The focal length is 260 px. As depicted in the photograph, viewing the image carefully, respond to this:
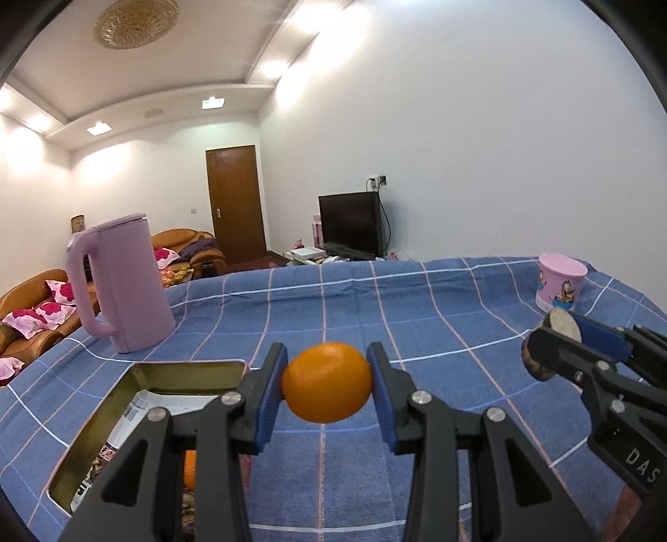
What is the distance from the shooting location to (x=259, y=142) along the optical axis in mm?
3909

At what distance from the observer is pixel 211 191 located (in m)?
3.752

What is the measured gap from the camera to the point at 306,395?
0.302ft

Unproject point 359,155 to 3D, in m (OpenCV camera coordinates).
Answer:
(0.258, -0.997, 1.769)

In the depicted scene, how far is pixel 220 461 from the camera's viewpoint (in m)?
0.049

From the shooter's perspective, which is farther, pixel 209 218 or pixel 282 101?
pixel 209 218

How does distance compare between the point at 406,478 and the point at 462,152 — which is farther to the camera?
the point at 462,152

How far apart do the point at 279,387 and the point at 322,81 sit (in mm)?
2687

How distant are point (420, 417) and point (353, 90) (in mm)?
2189

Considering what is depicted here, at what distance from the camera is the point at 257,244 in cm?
438.1

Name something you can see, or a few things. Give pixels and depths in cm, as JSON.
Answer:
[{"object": "tall pink kettle", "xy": [121, 288], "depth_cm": 30.1}, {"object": "blue checked tablecloth", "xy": [417, 317], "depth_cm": 36.3}, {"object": "open gold-lined tin", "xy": [142, 371], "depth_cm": 22.0}]

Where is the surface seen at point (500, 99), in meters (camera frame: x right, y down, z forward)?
(0.799, -0.853, 0.727)

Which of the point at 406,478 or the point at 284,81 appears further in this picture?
the point at 284,81

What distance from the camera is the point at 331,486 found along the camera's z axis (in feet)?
0.452

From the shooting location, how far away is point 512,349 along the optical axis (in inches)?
9.73

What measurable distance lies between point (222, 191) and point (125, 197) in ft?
5.675

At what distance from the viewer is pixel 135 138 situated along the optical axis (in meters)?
2.807

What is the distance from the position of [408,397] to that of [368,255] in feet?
5.519
